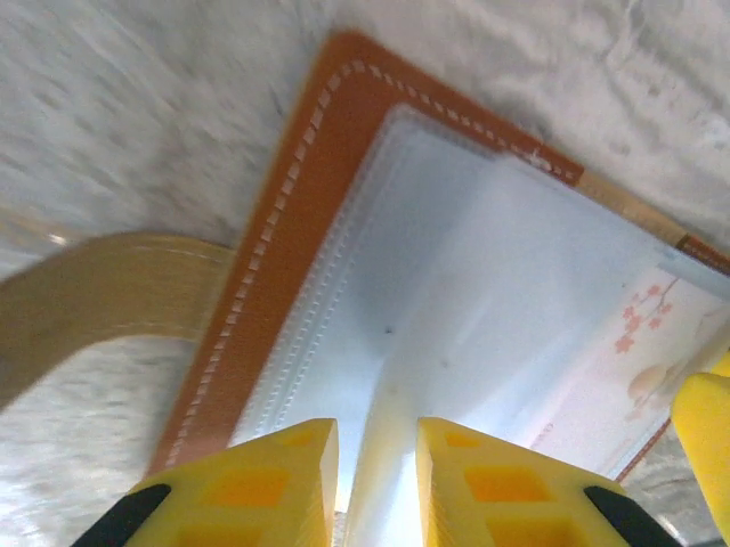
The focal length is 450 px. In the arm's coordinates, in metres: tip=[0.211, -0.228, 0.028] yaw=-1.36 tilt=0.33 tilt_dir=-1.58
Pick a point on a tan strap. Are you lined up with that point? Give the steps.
Tan strap: at (91, 308)
Where the gripper would land: (355, 390)
Gap right in the picture ≈ -0.048 m
Gap up in the picture ≈ 0.033 m
Picture right, in the arm's axes = (cos(yaw), sin(yaw)) = (cos(-1.36), sin(-1.36)) = (0.209, -0.978)
Picture up, in the arm's axes = (-sin(yaw), cos(yaw)) = (0.978, 0.209)
Move = gap right × picture right + gap up × picture up = -0.048 × (0.209, -0.978) + 0.033 × (0.978, 0.209) = (0.022, 0.054) m
Goal = tip + move = (0.211, -0.228) + (0.022, 0.054) = (0.233, -0.174) m
Length of the move = √(0.022² + 0.054²) = 0.058 m
Lined up (within 0.02 m)? 0.058 ≥ 0.02, so no
